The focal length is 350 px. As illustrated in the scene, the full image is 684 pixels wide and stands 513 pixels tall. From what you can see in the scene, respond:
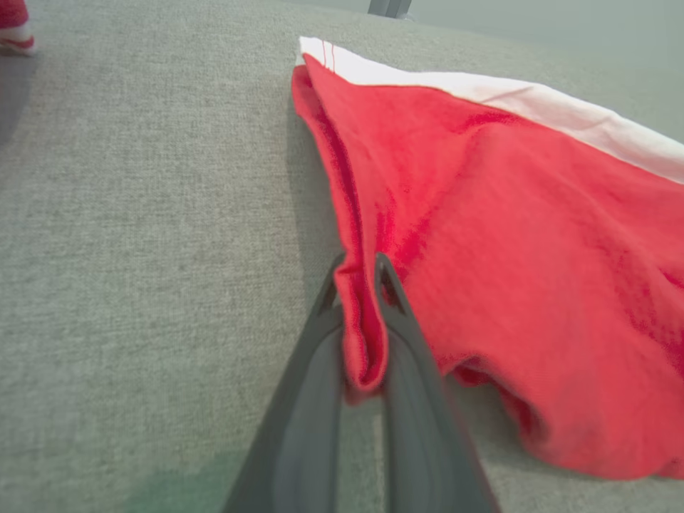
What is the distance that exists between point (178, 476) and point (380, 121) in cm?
14.9

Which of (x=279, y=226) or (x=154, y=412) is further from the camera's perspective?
(x=279, y=226)

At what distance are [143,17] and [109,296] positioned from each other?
5.81 inches

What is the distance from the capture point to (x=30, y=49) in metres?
0.134

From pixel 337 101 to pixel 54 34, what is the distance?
0.413 feet

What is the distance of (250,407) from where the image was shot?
9.4 cm

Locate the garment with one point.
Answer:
(572, 285)

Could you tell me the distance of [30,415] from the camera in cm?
8.4

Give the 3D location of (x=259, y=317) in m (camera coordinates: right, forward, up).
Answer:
(-0.025, 0.107, -0.018)

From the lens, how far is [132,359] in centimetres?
9.5

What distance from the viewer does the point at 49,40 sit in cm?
14.0

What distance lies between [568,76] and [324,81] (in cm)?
22.1

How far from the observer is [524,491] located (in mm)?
109

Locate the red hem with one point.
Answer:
(358, 335)

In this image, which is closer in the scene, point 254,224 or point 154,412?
point 154,412

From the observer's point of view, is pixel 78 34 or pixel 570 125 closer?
pixel 78 34

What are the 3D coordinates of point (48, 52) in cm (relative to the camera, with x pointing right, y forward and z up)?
(-12.1, 13.6, 8.4)

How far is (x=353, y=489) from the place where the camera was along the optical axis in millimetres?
93

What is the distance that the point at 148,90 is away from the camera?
14.0cm
